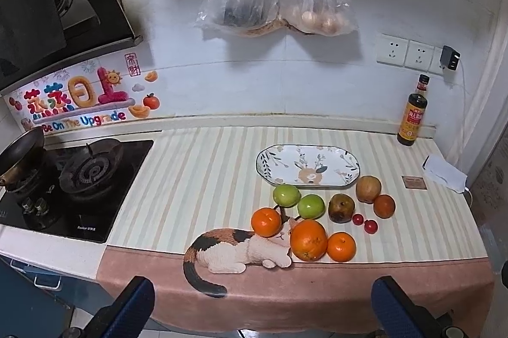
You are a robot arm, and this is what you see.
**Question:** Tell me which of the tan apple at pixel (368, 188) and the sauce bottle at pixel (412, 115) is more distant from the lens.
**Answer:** The sauce bottle is deeper.

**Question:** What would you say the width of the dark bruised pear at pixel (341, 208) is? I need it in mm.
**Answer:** My estimate is 62mm.

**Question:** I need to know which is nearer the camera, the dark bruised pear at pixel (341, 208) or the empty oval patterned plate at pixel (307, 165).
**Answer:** The dark bruised pear.

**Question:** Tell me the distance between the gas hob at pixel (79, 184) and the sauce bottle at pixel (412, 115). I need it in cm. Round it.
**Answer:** Approximately 106cm.

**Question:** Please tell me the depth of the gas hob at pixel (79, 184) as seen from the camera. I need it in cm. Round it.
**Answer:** That's 68cm.

